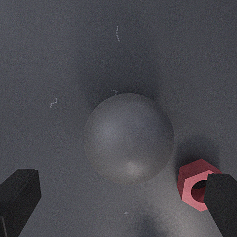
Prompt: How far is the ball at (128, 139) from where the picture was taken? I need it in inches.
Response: 3.9 inches

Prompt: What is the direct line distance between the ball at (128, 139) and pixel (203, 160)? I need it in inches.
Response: 3.5 inches

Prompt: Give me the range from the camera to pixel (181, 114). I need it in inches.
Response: 5.9 inches

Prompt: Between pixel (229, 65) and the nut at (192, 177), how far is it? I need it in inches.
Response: 3.3 inches

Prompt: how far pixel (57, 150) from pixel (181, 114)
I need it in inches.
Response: 4.1 inches

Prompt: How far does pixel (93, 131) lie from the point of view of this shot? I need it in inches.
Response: 4.2 inches

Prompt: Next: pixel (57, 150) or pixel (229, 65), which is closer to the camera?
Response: Pixel (229, 65)

